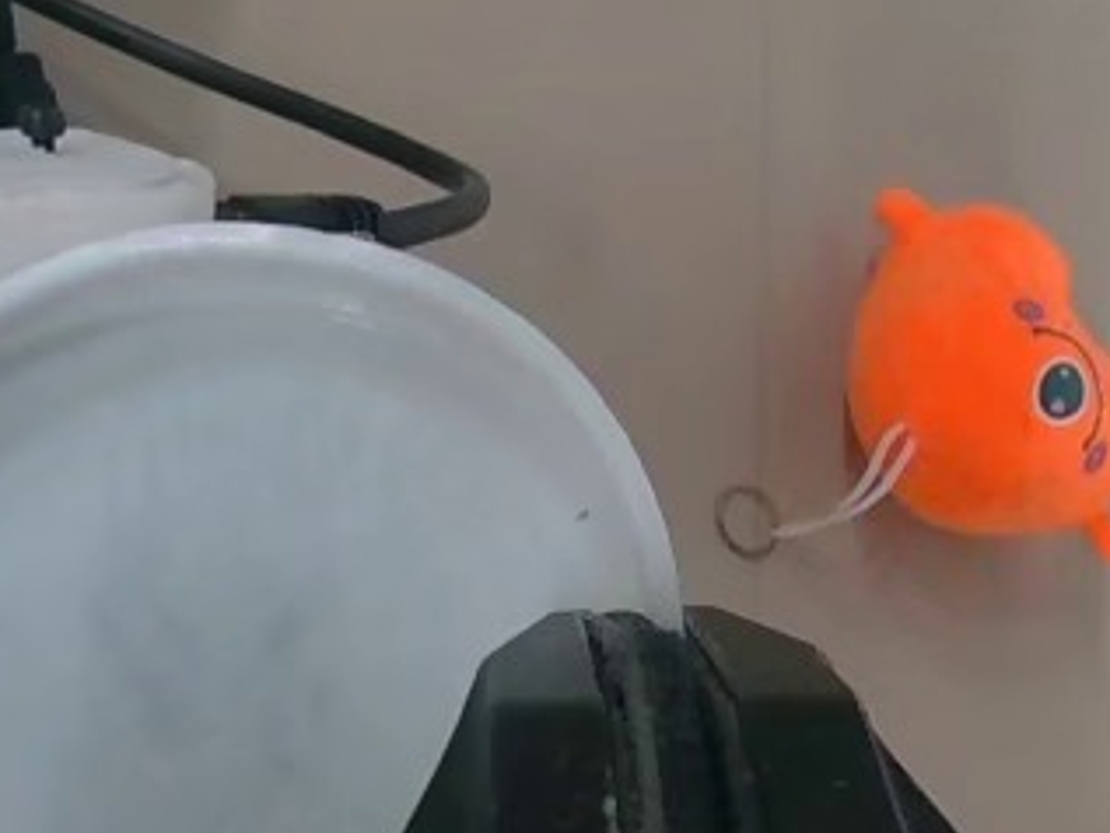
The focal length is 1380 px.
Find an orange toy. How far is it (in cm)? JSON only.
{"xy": [996, 418], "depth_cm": 31.4}
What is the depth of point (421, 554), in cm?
10.8
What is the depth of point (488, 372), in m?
0.10
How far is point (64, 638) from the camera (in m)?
0.10
